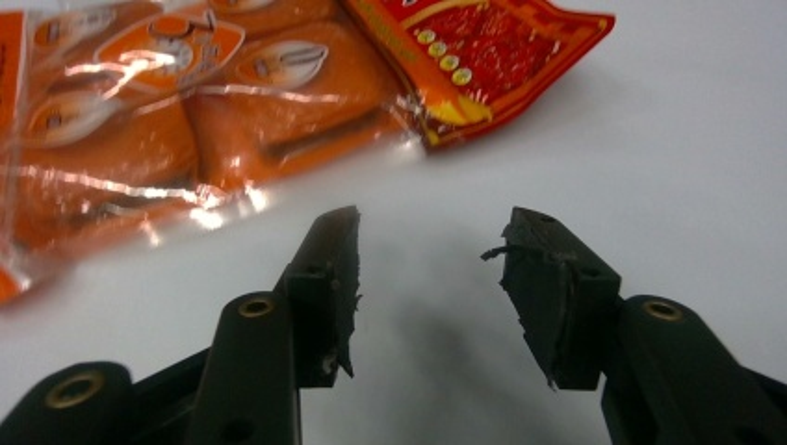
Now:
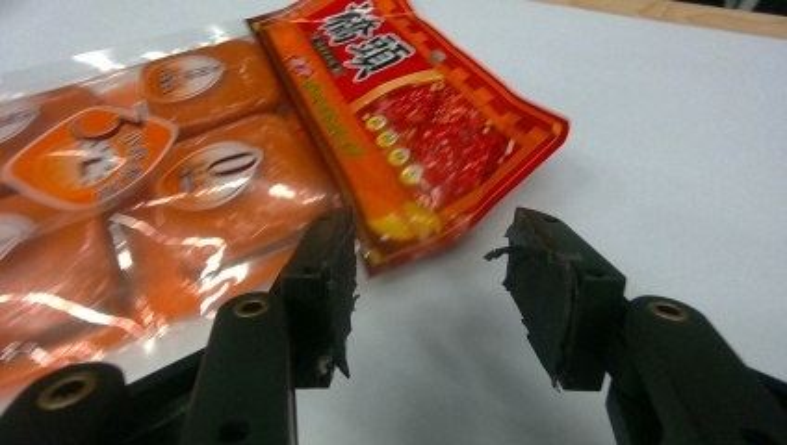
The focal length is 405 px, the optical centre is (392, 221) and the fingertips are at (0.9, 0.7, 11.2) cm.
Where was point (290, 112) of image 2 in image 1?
[349, 21]
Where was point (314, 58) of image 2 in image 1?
out of view
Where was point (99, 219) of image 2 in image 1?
[181, 100]
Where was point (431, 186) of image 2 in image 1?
[481, 85]
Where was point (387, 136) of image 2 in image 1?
[437, 47]
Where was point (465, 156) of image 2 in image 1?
[512, 59]
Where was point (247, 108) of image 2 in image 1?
[310, 17]
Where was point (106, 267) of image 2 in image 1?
[189, 141]
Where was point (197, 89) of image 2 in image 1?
[261, 3]
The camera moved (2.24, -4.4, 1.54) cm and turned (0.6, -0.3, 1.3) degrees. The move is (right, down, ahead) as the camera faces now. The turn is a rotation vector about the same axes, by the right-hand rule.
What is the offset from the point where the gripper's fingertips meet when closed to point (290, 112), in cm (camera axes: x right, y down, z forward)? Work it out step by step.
Same point in image 1: (349, 21)
Lens distortion: small
With the camera's turn undone = (349, 21) rotated by (-0.6, 0.3, -1.3) degrees = (347, 27)
Shift in y = 27 - 112 = -85 px
Pixels from centre = 27 - 221 = -194 px
Depth = (focal length * move down - pixels from centre * move ahead) / shift = (405 * (-4.4) - (-194) * 1.54) / (-85) = (-1782 - (-298.76)) / (-85) = -1483.24 / (-85) = 17.4 cm
Right of the camera = (x - centre x) * depth / focal length = (290 - 392) * 17.4 / 405 = -4.4 cm
Down from the camera = (y - centre y) * depth / focal length = (112 - 221) * 17.4 / 405 = -4.7 cm
Offset = (right, down, depth) - fingertips = (-4.4, -4.7, 17.4) - (0.9, 0.7, 11.2) = (-5.3, -5.4, 6.2) cm
Between the fingers? no
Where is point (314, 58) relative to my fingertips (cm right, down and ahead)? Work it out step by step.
Same point in image 1: out of view, so can't triangulate
Depth ~ 20.8 cm
Right of the camera = (x - centre x) * depth / focal length = (314 - 392) * 20.8 / 405 = -4.0 cm
Down from the camera = (y - centre y) * depth / focal length = (58 - 221) * 20.8 / 405 = -8.4 cm
Offset = (right, down, depth) - fingertips = (-4.0, -8.4, 20.8) - (0.9, 0.7, 11.2) = (-4.9, -9.1, 9.6) cm
Between the fingers? no
